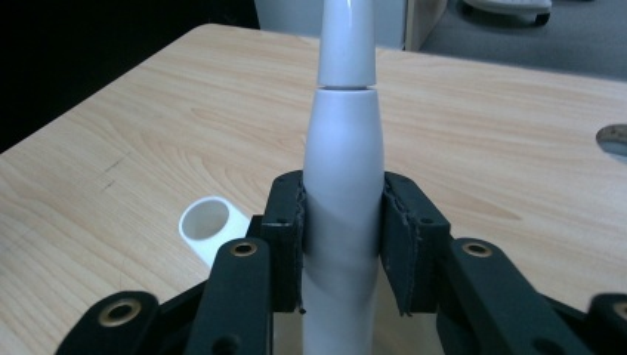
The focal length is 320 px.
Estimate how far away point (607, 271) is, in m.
0.184
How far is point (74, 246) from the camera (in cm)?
25.2
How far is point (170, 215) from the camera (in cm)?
25.9
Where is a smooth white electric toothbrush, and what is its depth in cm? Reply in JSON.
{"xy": [340, 178], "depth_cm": 8.8}
